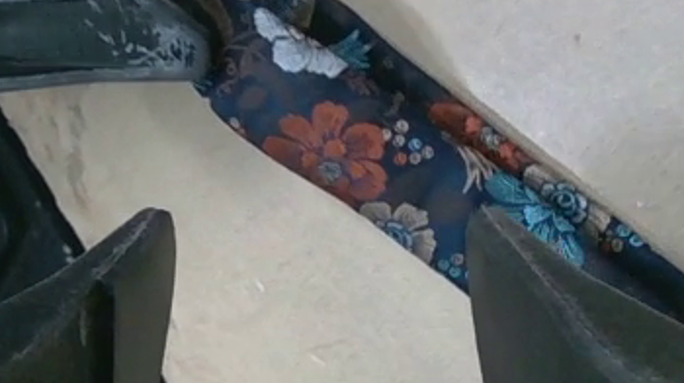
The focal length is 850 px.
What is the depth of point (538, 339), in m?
0.100
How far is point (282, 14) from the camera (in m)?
0.218
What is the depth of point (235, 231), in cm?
27.1
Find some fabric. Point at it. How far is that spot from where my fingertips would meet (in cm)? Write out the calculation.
Where the fingertips would meet: at (319, 224), depth ≈ 15.0 cm
Fabric: at (315, 88), depth ≈ 20.9 cm
Forward = object depth - fingertip depth = 20.9 - 15.0 = 5.9 cm
Right of the fingertips ≈ -0.2 cm
Down from the fingertips ≈ -2.7 cm
Distance = √(forward² + right² + down²) = √(5.9² + (-0.2)² + (-2.7)²) = 6.5 cm
